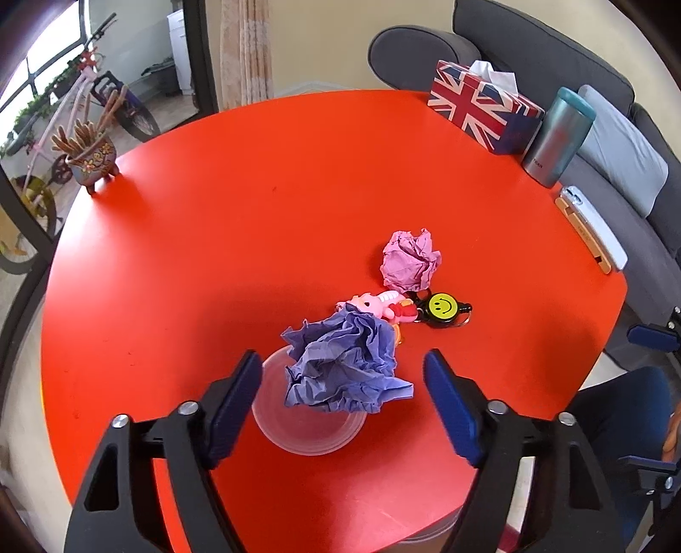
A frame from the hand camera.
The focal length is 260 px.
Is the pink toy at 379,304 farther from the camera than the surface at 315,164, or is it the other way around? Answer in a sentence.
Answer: Of the pink toy at 379,304 and the surface at 315,164, the one farther from the camera is the surface at 315,164.
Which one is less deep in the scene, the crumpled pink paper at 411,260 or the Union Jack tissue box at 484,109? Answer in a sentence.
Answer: Weighing the crumpled pink paper at 411,260 against the Union Jack tissue box at 484,109 for camera distance, the nearer is the crumpled pink paper.
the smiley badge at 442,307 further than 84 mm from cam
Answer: yes
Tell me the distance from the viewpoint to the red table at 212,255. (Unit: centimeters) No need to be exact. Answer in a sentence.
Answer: Along the camera's viewing axis, the red table at 212,255 is 19 cm out.
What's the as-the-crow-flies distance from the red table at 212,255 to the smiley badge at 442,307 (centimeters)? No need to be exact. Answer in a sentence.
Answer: The Euclidean distance from the red table at 212,255 to the smiley badge at 442,307 measures 17 cm.
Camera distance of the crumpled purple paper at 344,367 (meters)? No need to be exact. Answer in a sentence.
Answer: Seen from the camera, the crumpled purple paper at 344,367 lies at a depth of 0.10 m.
